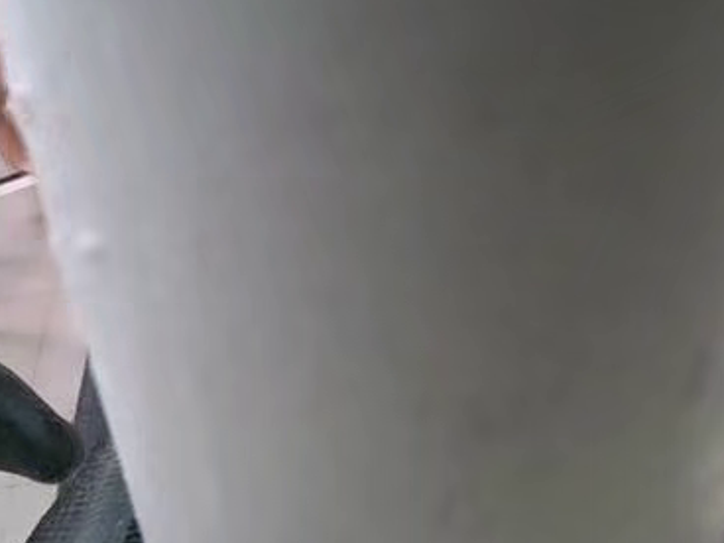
the surface at column 425, row 211 distance from lens: 4.7cm
distance camera to the surface at column 380, row 457: 5.4cm
more remote of the surface at column 504, row 71 and the surface at column 50, row 441: the surface at column 50, row 441
the surface at column 187, row 349 depth: 5.4cm
viewer distance to the surface at column 305, row 374: 5.2cm
